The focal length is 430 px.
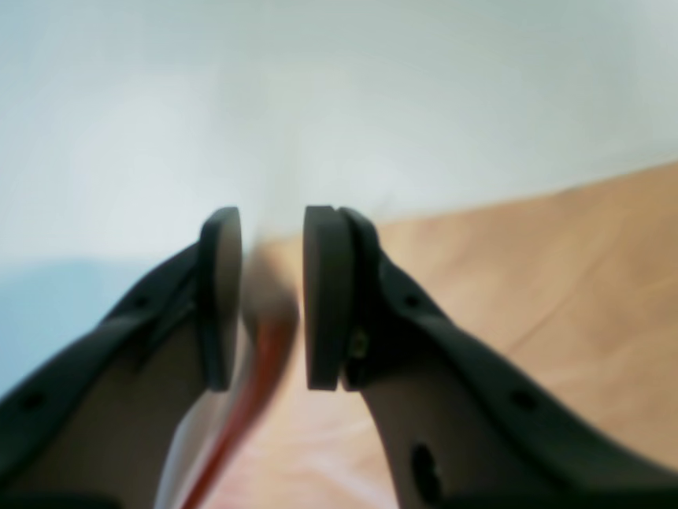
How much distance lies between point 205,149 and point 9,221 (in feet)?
0.273

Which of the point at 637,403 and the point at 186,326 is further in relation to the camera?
the point at 637,403

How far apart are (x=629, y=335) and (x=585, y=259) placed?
3.9 cm

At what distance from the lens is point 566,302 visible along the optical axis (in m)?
0.206

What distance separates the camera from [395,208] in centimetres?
19.4

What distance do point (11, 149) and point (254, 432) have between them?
15.1 cm

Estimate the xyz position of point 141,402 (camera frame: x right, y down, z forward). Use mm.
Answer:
(-36, 27, 73)

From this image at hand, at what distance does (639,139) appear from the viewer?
232mm

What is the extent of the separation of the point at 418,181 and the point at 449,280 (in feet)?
0.151

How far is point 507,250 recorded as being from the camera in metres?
0.203

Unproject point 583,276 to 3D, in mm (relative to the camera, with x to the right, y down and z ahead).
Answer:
(110, 10, 210)

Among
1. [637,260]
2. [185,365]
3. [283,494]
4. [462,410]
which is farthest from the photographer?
[637,260]

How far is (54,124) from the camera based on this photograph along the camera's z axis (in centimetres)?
16.6

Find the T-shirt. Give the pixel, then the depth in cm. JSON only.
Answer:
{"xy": [598, 287], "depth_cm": 21.1}

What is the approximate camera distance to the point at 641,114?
9.27 inches

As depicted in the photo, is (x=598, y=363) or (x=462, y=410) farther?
(x=598, y=363)

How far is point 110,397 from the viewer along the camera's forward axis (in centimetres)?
6.3

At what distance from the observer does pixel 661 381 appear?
211 mm
